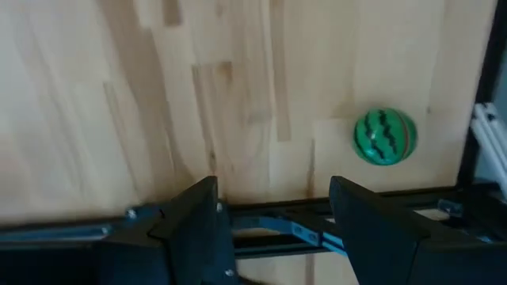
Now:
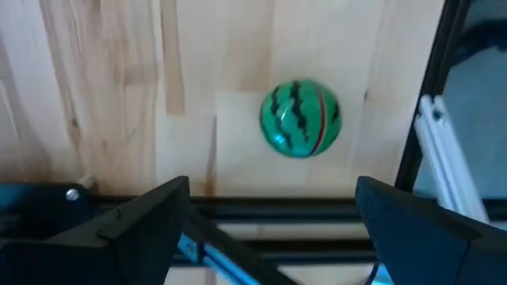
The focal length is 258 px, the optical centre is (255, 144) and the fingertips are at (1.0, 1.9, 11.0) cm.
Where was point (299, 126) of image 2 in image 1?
[390, 144]
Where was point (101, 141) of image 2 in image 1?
[230, 166]
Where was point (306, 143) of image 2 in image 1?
[395, 155]
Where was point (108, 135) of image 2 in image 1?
[235, 162]
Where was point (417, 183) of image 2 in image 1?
[478, 171]
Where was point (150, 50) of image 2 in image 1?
[266, 99]
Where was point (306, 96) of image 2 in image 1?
[392, 121]
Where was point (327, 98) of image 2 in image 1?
[406, 120]
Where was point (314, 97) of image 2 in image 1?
[397, 121]
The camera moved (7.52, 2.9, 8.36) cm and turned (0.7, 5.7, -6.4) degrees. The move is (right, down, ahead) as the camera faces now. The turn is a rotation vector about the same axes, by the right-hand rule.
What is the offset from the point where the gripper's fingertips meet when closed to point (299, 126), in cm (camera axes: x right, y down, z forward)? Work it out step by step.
Same point in image 1: (390, 144)
Lens distortion: small
Without the rotation = (390, 144) rotated by (-0.7, -5.7, 6.4) degrees = (358, 160)
Parallax in x = 358 - 299 = 59 px
Pixels from centre = 358 - 255 = 103 px
Depth = (focal length × move right - pixels from centre × move ahead) / parallax = (258 × 7.52 - 103 × 8.36) / 59 = (1940.16 - 861.08) / 59 = 1079.08 / 59 = 18.3 cm
Right of the camera = (x - centre x) × depth / focal length = (299 - 255) × 18.3 / 258 = 3.1 cm
Down from the camera = (y - centre y) × depth / focal length = (126 - 144) × 18.3 / 258 = -1.3 cm
From the fingertips = (right, down, depth) - fingertips = (3.1, -1.3, 18.3) - (1.0, 1.9, 11.0) = (2.1, -3.2, 7.3) cm
Would closing now pinch that exact spot? no
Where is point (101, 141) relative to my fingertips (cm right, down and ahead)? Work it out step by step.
Same point in image 1: (230, 166)
Lens distortion: small
Without the rotation = (230, 166) rotated by (-0.7, -5.7, 6.4) degrees = (201, 165)
Parallax in x = 201 - 101 = 100 px
Pixels from centre = 201 - 255 = -54 px
Depth = (focal length × move right - pixels from centre × move ahead) / parallax = (258 × 7.52 - (-54) × 8.36) / 100 = (1940.16 - (-451.44)) / 100 = 2391.6 / 100 = 23.9 cm
Right of the camera ≈ -14.5 cm
Down from the camera ≈ -0.3 cm
From the fingertips = (right, down, depth) - fingertips = (-14.5, -0.3, 23.9) - (1.0, 1.9, 11.0) = (-15.5, -2.2, 12.9) cm
Would closing now pinch that exact spot? no
